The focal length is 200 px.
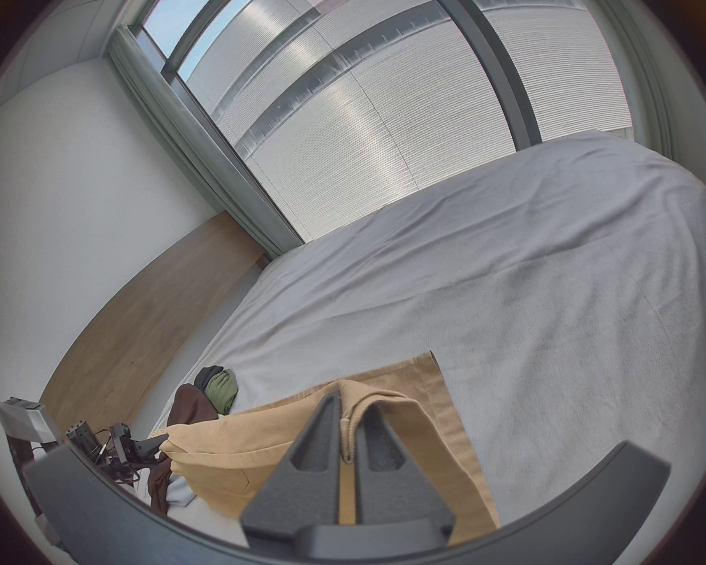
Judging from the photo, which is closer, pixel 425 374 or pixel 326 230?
pixel 425 374

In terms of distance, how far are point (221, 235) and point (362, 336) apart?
3.781ft

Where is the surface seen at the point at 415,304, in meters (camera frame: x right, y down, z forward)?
(0.109, 0.037, 0.341)

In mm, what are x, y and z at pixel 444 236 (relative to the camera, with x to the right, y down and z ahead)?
(219, -110, 453)

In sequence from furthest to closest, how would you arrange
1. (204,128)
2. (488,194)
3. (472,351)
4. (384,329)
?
(204,128) > (488,194) > (384,329) > (472,351)

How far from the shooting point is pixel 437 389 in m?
0.210

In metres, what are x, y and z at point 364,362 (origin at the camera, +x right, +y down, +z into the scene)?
(0.018, 0.126, 0.307)

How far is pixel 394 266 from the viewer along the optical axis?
0.471 m

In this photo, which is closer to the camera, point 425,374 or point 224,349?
point 425,374

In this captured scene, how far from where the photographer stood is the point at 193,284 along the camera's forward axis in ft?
2.835

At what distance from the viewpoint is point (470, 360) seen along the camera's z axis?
21.8 centimetres

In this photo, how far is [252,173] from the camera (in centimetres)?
108.2

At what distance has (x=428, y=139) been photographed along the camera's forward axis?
31.86 inches

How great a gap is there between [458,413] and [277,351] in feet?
1.351

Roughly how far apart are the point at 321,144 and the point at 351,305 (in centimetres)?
91.0

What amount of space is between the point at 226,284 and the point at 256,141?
0.842 m

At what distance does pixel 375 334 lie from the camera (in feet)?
1.116

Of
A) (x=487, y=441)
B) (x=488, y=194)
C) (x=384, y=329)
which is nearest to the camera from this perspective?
(x=487, y=441)

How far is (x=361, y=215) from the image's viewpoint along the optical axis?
3.655ft

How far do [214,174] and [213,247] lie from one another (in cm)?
43.1

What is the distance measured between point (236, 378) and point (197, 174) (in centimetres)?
123.5

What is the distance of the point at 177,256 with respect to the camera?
82.5cm
